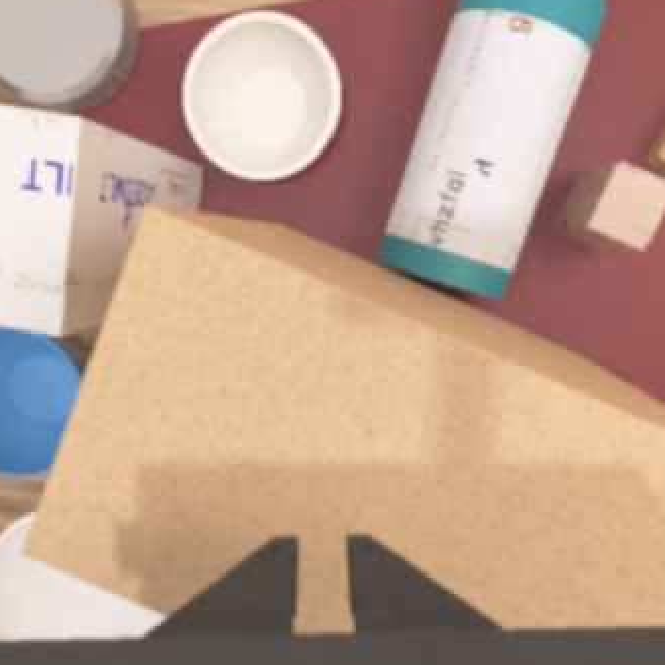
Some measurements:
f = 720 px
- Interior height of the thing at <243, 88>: 3 centimetres
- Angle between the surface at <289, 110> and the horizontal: 0°
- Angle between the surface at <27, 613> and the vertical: 53°
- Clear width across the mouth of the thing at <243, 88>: 7 centimetres
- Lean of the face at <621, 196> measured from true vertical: 90°
